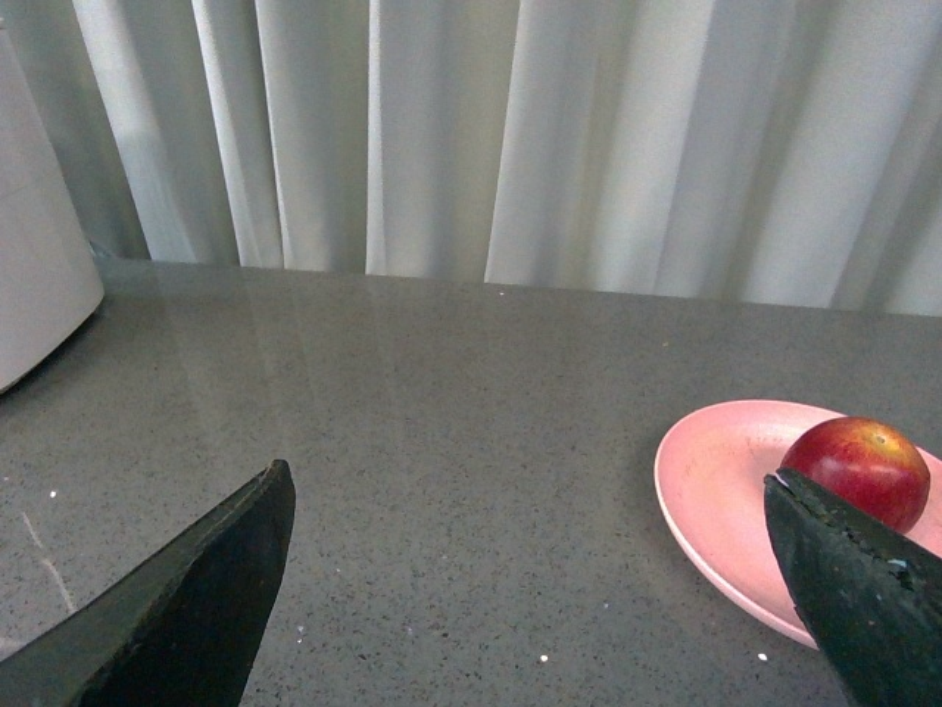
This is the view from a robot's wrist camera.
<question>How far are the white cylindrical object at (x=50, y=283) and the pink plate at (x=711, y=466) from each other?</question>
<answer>Approximately 61.5 cm</answer>
